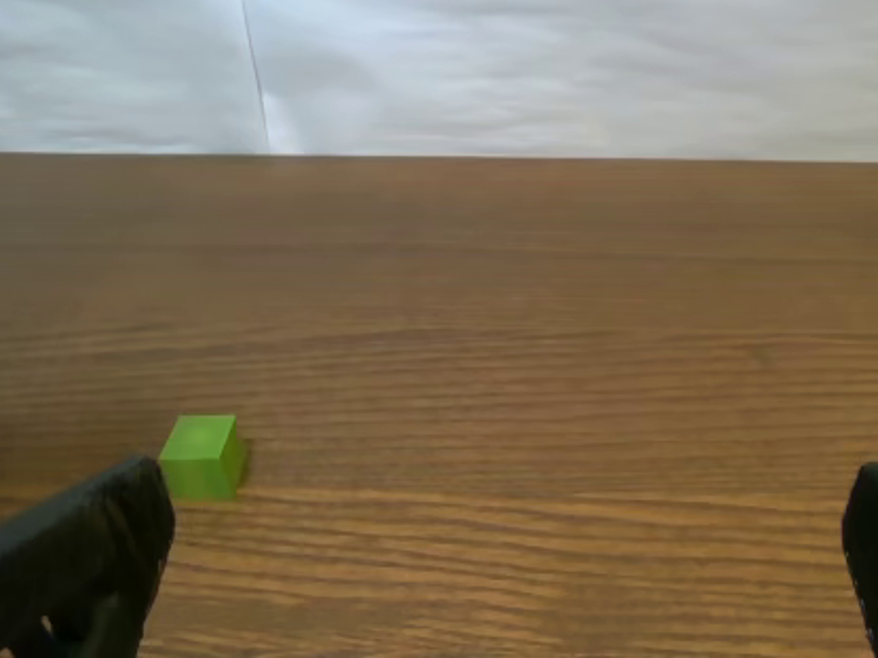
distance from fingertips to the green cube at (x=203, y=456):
238 mm.
